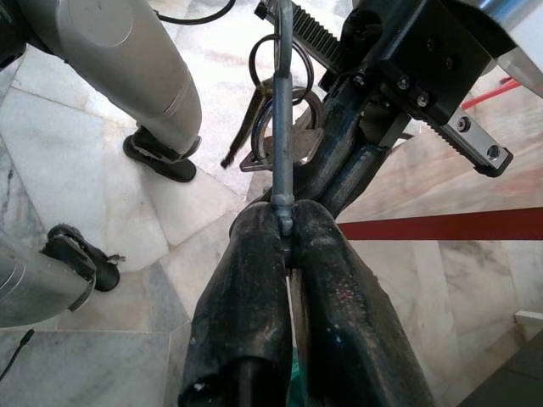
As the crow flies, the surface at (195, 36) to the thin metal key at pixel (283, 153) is 95.7 centimetres.
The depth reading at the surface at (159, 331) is 77.9 centimetres.
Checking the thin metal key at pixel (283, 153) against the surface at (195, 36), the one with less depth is the thin metal key at pixel (283, 153).
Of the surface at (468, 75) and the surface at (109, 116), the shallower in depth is the surface at (468, 75).
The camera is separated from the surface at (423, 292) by 101.9 centimetres.
